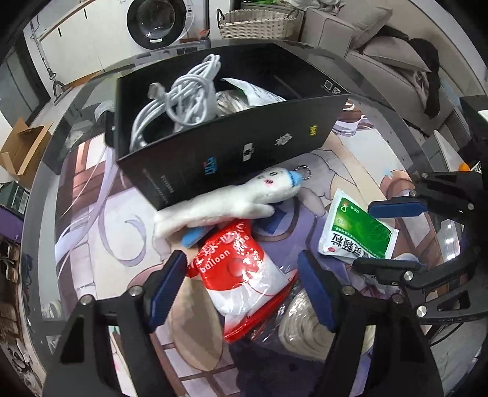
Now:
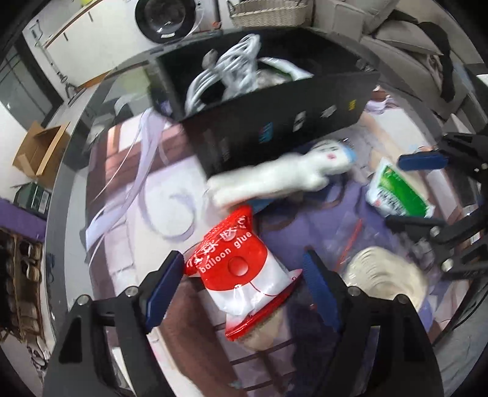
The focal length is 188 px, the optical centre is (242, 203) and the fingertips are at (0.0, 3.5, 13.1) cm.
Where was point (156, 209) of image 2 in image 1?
[112, 232]
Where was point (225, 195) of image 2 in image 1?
[163, 228]
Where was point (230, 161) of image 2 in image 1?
[176, 193]
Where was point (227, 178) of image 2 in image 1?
[168, 211]
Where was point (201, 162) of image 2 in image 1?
[145, 195]
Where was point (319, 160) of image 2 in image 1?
[254, 188]
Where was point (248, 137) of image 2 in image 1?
[193, 170]
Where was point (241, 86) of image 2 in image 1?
[188, 116]
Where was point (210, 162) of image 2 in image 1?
[155, 195]
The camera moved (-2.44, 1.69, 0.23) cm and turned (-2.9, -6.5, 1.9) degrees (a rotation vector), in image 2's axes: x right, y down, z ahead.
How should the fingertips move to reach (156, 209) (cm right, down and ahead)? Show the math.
In image 1: (112, 232)
Lens distortion: too large to triangulate
Estimated depth ≈ 14.6 cm
Right of the camera ≈ -7.3 cm
Down from the camera ≈ 0.5 cm
Offset = (right, down, depth) − fingertips = (-7.3, 0.5, 14.6) − (0.0, 3.5, 13.1) = (-7.3, -3.0, 1.5) cm
Between the fingers? no
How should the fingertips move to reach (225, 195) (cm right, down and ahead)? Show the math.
In image 1: (163, 228)
Lens distortion: too large to triangulate
Estimated depth ≈ 12.4 cm
Right of the camera = (x − centre x) × depth ÷ focal length = (225 − 242) × 12.4 ÷ 188 = -1.1 cm
Down from the camera = (y − centre y) × depth ÷ focal length = (195 − 203) × 12.4 ÷ 188 = -0.5 cm
Offset = (right, down, depth) − fingertips = (-1.1, -0.5, 12.4) − (0.0, 3.5, 13.1) = (-1.1, -4.0, -0.7) cm
Between the fingers? no
